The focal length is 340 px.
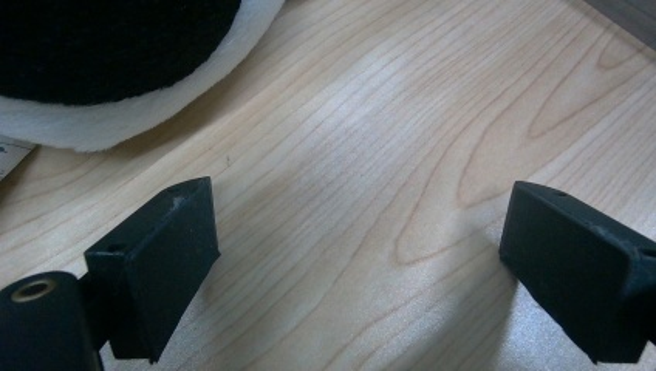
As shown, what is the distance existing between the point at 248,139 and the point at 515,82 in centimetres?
10.3

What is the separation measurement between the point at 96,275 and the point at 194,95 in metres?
0.06

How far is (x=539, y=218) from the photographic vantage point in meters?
0.08

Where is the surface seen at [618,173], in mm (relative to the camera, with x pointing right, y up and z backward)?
(97, 4, -111)

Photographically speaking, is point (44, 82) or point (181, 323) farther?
point (181, 323)

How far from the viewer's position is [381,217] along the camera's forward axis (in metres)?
0.10

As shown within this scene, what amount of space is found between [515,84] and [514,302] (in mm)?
82

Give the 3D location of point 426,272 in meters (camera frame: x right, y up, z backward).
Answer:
(0.028, -0.025, -0.096)

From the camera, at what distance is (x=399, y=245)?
3.94 inches

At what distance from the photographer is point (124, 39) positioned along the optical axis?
0.213 ft

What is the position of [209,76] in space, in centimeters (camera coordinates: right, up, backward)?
(-3.4, 3.2, -9.7)

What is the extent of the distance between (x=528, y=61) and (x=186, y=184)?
0.14 m

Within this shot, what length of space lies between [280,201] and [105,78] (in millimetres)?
56

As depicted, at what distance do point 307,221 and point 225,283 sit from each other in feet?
0.10

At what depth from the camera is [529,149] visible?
0.12m

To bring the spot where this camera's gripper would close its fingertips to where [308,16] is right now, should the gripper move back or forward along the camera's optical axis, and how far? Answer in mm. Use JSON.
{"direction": "forward", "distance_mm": 31}

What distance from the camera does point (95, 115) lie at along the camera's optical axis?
0.08m

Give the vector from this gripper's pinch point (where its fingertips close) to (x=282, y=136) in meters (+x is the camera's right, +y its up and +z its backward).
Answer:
(-0.025, 0.024, -0.003)

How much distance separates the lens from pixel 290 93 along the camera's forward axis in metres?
0.12

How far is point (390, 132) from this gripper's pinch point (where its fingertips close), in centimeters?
2.9

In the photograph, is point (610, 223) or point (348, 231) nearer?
point (610, 223)

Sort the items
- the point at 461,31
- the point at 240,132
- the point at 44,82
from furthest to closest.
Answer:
1. the point at 461,31
2. the point at 240,132
3. the point at 44,82

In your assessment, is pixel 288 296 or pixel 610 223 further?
pixel 288 296

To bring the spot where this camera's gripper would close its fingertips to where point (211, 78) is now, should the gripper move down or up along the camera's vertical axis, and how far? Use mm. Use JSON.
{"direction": "up", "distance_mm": 39}

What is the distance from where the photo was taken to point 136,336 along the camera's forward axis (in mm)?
61

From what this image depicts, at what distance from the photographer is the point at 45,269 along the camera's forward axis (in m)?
0.10

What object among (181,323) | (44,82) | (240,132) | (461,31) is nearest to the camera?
(44,82)
